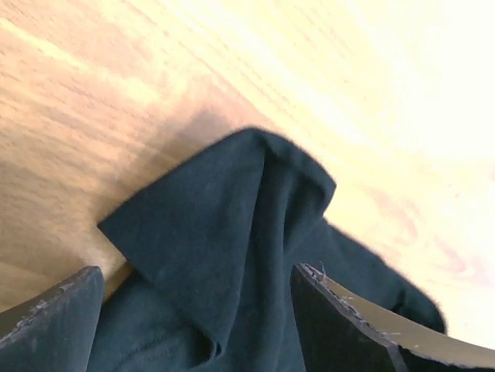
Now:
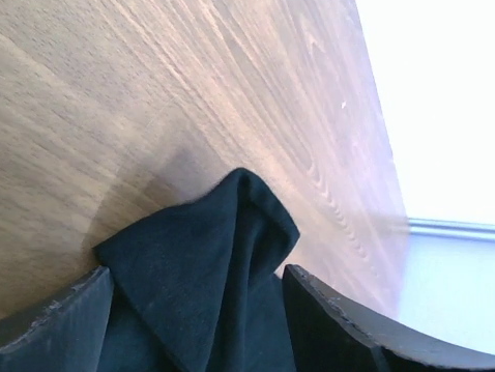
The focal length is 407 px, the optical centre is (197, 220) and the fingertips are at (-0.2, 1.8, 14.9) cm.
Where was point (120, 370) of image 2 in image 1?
[151, 323]
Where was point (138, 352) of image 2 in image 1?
[166, 308]
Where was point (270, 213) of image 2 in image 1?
[300, 168]
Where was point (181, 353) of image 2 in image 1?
[199, 315]
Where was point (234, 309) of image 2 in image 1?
[268, 265]
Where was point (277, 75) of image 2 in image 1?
[329, 10]
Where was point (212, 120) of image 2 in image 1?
[245, 72]
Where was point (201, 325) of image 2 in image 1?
[221, 285]
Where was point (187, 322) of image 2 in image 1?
[204, 284]
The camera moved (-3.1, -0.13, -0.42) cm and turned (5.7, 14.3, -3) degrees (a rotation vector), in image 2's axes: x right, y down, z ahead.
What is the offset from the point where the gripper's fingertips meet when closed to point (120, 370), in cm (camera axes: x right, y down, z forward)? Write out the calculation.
In image 1: (151, 323)
Lens distortion: small
With the camera's turn undone = (151, 323) rotated by (-5.7, -14.3, 3) degrees = (32, 370)
Disparity in x = 32 - 120 = -88 px
Pixels from centre = 32 - 197 = -165 px
Depth = (focal length * move right - pixels from centre * move ahead) / disparity = (407 * (-3.1) - (-165) * (-0.42)) / (-88) = (-1261.7 - 69.3) / (-88) = -1331 / (-88) = 15.1 cm
Right of the camera = (x - centre x) * depth / focal length = (120 - 197) * 15.1 / 407 = -2.9 cm
Down from the camera = (y - centre y) * depth / focal length = (370 - 220) * 15.1 / 407 = 5.6 cm
From the fingertips = (right, down, depth) - fingertips = (-2.9, 5.6, 15.1) - (-0.2, 1.8, 14.9) = (-2.7, 3.8, 0.2) cm
Would the fingertips close on that exact spot? no
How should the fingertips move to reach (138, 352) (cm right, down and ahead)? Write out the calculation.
In image 1: (166, 308)
Lens distortion: small
With the camera's turn undone = (166, 308) rotated by (-5.7, -14.3, 3) degrees = (51, 353)
Disparity in x = 51 - 138 = -87 px
Pixels from centre = 51 - 197 = -146 px
Depth = (focal length * move right - pixels from centre * move ahead) / disparity = (407 * (-3.1) - (-146) * (-0.42)) / (-87) = (-1261.7 - 61.32) / (-87) = -1323.02 / (-87) = 15.2 cm
Right of the camera = (x - centre x) * depth / focal length = (138 - 197) * 15.2 / 407 = -2.2 cm
Down from the camera = (y - centre y) * depth / focal length = (352 - 220) * 15.2 / 407 = 4.9 cm
From the fingertips = (right, down, depth) - fingertips = (-2.2, 4.9, 15.2) - (-0.2, 1.8, 14.9) = (-2.0, 3.1, 0.3) cm
Would the fingertips close on that exact spot? no
